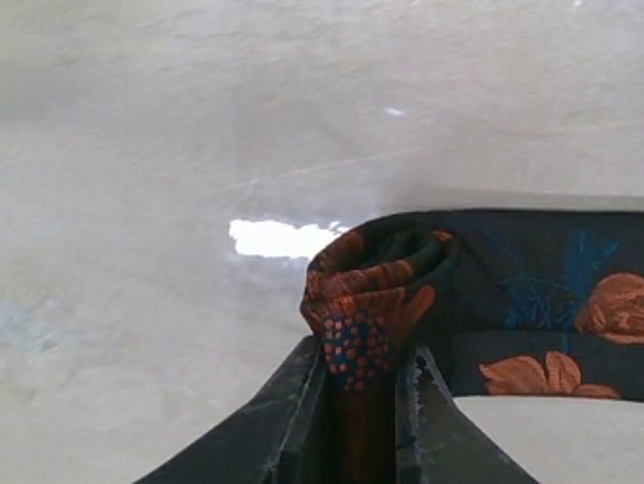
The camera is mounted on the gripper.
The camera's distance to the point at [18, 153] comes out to 0.23 metres.
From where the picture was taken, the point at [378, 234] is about 0.16 metres away.
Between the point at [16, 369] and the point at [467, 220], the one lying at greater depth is the point at [16, 369].
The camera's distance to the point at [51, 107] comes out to 0.22 metres.
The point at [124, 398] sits 0.24 metres from the camera.
